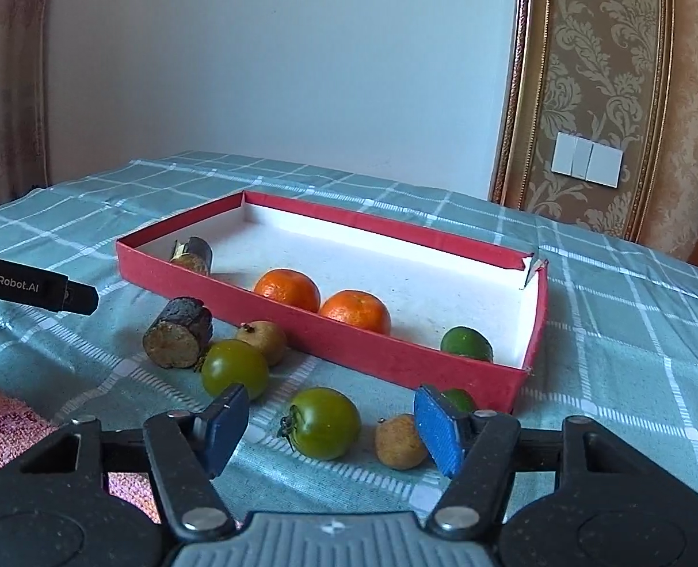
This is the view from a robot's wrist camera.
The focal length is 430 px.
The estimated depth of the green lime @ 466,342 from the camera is 0.242 meters.
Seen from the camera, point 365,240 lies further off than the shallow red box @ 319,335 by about 0.172 meters.
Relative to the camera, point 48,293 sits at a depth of 0.183 meters.
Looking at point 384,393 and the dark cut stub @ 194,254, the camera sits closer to point 384,393.
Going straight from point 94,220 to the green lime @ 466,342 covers 0.434 meters.
